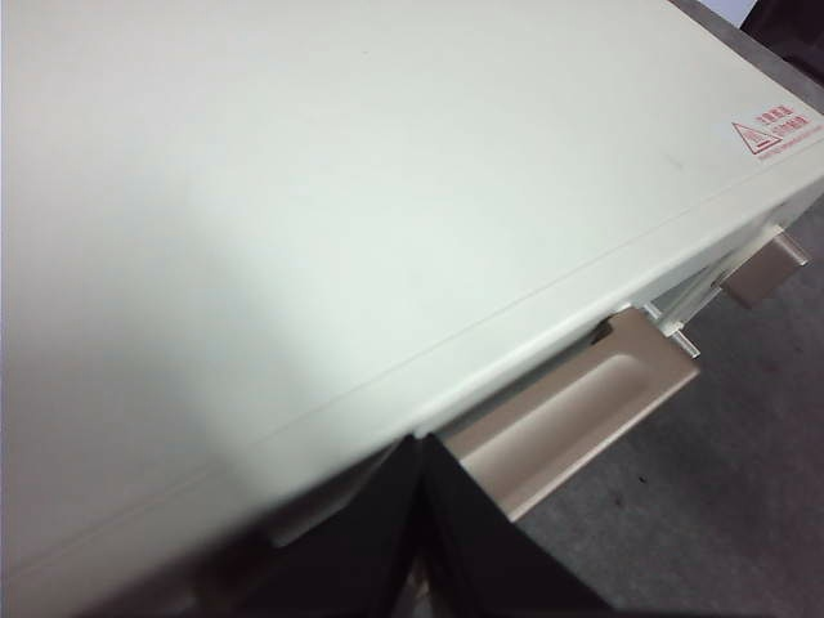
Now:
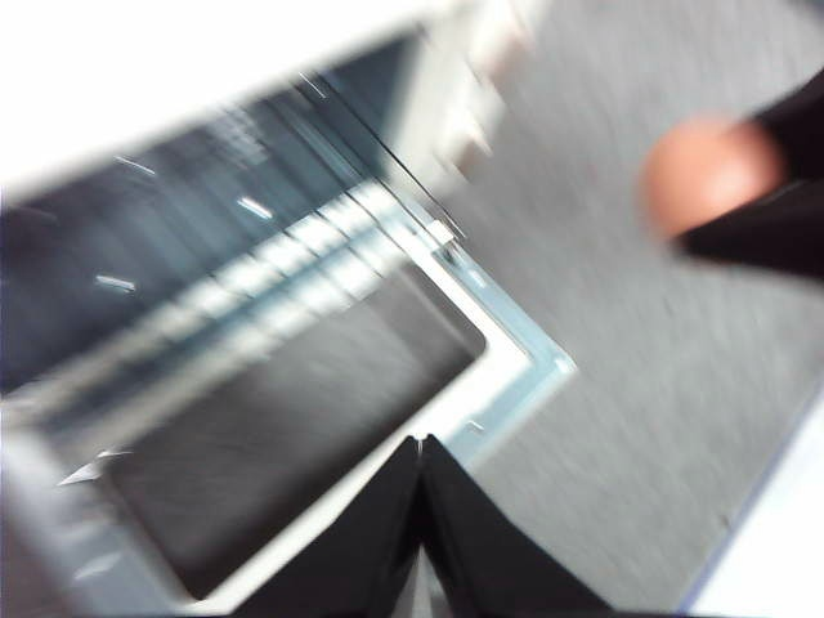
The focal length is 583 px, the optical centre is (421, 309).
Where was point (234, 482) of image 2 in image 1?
out of view
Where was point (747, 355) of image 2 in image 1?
out of view
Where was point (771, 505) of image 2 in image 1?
out of view
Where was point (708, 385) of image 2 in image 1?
out of view
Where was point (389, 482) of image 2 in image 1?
on the gripper
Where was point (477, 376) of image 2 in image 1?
out of view
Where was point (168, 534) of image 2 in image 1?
out of view
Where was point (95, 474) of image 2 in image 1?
out of view
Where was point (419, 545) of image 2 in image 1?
on the gripper
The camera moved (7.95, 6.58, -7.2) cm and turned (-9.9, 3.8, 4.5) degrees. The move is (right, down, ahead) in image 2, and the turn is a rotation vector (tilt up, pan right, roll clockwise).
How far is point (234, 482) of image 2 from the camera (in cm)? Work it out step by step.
In image 1: out of view, so can't triangulate
Depth ≈ 34.1 cm
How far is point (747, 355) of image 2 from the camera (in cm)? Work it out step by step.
In image 1: out of view, so can't triangulate
Depth ≈ 47.5 cm
